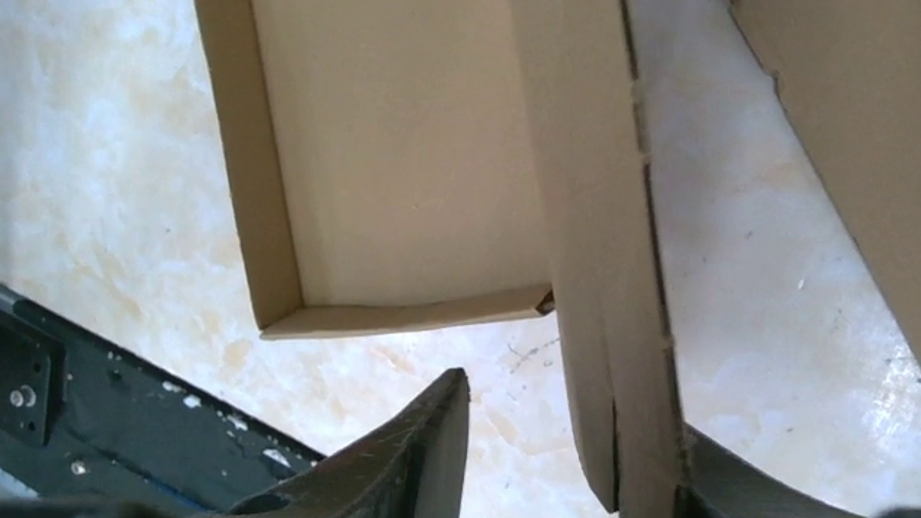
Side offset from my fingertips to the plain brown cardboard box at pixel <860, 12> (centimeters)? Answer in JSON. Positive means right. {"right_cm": 10.5}
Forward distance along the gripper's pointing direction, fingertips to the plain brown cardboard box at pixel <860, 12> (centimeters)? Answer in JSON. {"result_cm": 12.2}
